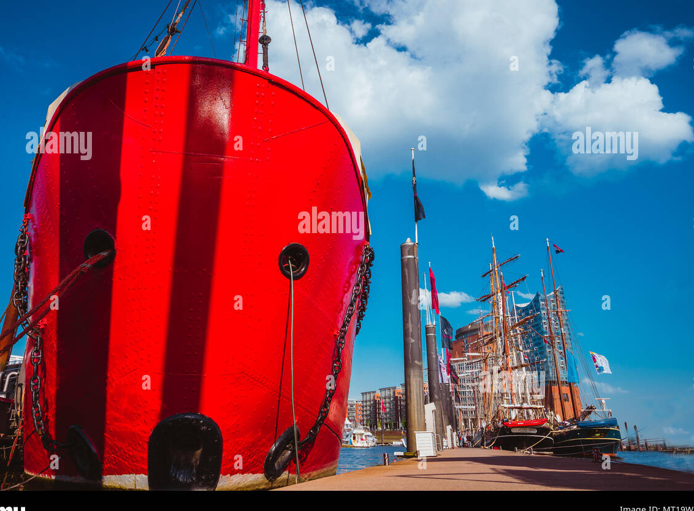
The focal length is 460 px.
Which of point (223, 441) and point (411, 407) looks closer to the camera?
point (223, 441)

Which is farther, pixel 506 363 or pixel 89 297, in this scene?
pixel 506 363

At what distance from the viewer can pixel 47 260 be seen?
656cm

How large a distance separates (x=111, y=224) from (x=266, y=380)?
285 cm

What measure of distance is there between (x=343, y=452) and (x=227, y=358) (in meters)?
50.9

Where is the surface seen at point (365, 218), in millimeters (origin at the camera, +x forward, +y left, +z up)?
(8105, -312, 648)

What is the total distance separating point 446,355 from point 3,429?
21610 millimetres

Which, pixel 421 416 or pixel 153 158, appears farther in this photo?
pixel 421 416

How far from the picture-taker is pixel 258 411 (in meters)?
5.86

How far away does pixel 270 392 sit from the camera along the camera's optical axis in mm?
5997

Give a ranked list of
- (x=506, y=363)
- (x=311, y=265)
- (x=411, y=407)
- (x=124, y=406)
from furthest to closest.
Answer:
1. (x=506, y=363)
2. (x=411, y=407)
3. (x=311, y=265)
4. (x=124, y=406)

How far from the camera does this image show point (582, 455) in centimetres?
2625

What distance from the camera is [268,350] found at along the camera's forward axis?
19.8 ft

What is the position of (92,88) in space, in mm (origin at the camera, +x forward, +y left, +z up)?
(6050, 3421, 2243)

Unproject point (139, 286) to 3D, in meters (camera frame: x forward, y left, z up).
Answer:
(5.69, 2.61, -0.39)

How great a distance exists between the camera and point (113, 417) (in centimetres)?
548

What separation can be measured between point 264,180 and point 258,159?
11.4 inches

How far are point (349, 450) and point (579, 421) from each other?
1234 inches

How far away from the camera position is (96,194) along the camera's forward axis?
19.5 feet

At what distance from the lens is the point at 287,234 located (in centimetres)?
638

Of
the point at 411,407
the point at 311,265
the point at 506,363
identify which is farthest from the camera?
the point at 506,363

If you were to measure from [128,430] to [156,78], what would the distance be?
4.41 meters

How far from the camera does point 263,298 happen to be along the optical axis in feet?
19.9
